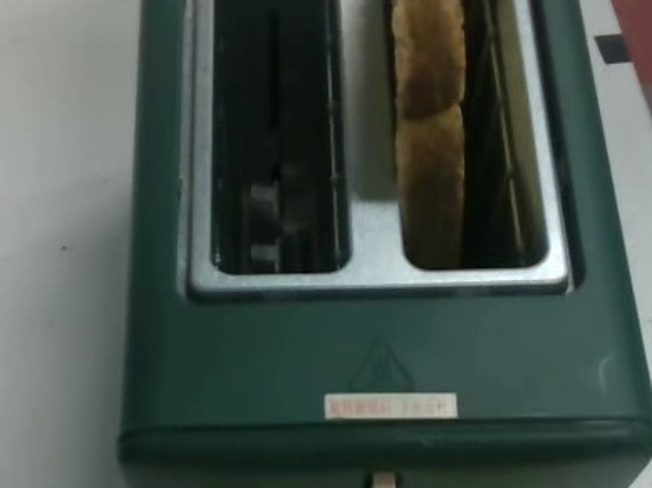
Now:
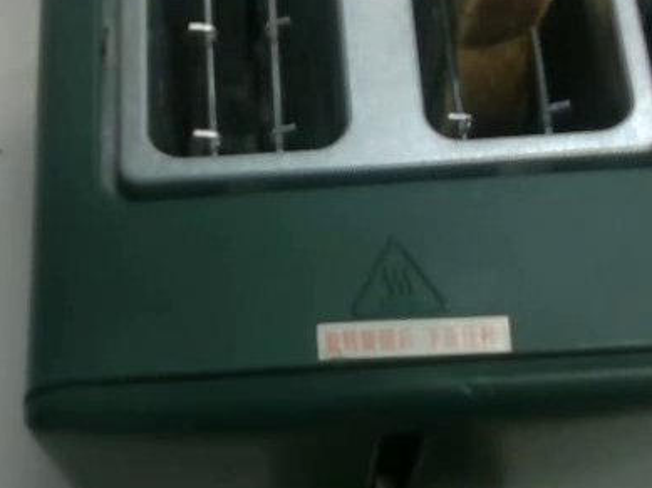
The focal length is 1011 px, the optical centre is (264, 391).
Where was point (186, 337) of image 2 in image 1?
[233, 399]
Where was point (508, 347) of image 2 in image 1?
[455, 415]
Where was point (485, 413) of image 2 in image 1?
[439, 460]
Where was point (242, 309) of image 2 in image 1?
[272, 381]
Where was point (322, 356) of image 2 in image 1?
[327, 416]
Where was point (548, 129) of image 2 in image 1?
[488, 265]
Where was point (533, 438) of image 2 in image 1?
[475, 481]
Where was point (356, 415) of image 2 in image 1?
[349, 457]
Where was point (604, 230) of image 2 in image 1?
[524, 337]
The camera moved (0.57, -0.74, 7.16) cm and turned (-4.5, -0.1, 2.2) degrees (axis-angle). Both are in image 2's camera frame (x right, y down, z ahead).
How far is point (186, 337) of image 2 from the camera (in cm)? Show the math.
Same point in image 1: (233, 399)
Lens distortion: small
Without the rotation = (233, 399) rotated by (4.5, 0.1, -2.2) degrees = (233, 321)
Disparity in x = 233 - 186 = 47 px
Pixels from centre = 233 - 264 = -31 px
Depth = (focal length · move right - pixels from centre · move ahead) / disparity = (1011 · 0.57 - (-31) · 7.16) / 47 = (576.27 - (-221.96)) / 47 = 798.23 / 47 = 17.0 cm
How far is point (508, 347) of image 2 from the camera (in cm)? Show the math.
Same point in image 1: (455, 415)
Lens distortion: small
Without the rotation = (455, 415) rotated by (4.5, 0.1, -2.2) degrees = (456, 328)
Disparity in x = 456 - 508 = -52 px
Pixels from centre = 456 - 264 = 192 px
Depth = (focal length · move right - pixels from centre · move ahead) / disparity = (1011 · 0.57 - 192 · 7.16) / (-52) = (576.27 - 1374.72) / (-52) = -798.45 / (-52) = 15.4 cm
